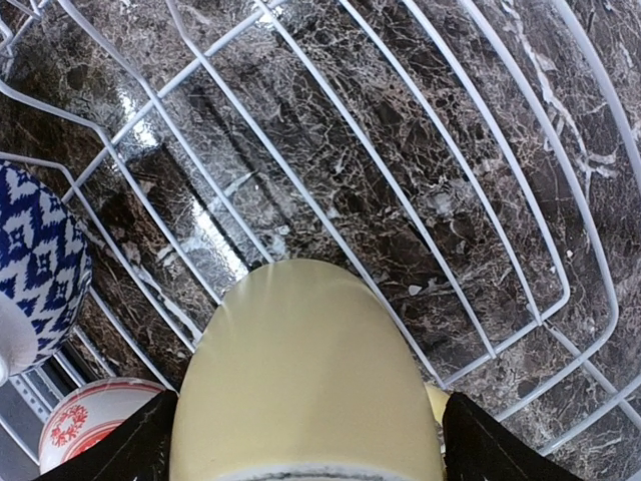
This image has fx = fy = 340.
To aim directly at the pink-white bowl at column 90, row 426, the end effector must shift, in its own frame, down.
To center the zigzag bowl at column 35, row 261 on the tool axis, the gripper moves 102 mm to the left and 38 mm up.
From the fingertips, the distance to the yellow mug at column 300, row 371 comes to 32 mm.
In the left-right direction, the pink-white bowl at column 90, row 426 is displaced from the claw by 103 mm to the left.
